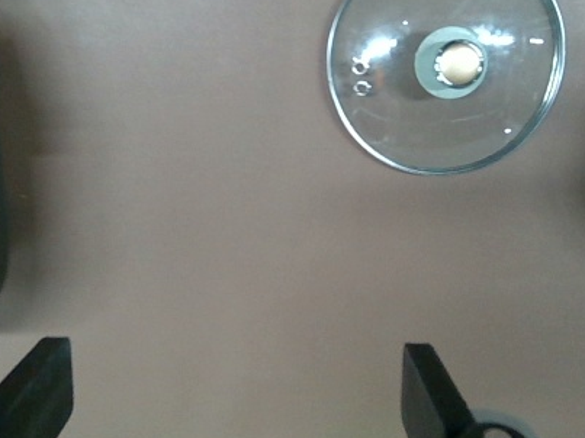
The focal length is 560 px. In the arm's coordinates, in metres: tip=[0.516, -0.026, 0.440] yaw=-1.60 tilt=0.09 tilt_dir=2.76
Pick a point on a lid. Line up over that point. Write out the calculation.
Lid: pixel (447, 45)
Spot straight below the gripper: (276, 147)
Offset right in the image ≈ 0.163 m
Offset up in the image ≈ 0.103 m
Image right, in the arm's axes = (cos(yaw), sin(yaw)) = (cos(-1.60), sin(-1.60)) = (-0.029, -1.000)
Image up, in the arm's axes = (-sin(yaw), cos(yaw)) = (1.000, -0.029)
Move = offset right × image right + offset up × image up = 0.163 × (-0.029, -1.000) + 0.103 × (1.000, -0.029) = (0.098, -0.166) m
Target = tip + move = (0.516, -0.026) + (0.098, -0.166) = (0.614, -0.192) m
Length of the move = √(0.098² + (-0.166)²) = 0.193 m
Lined up before moving (within 0.02 m)? 0.193 ≥ 0.02, so no
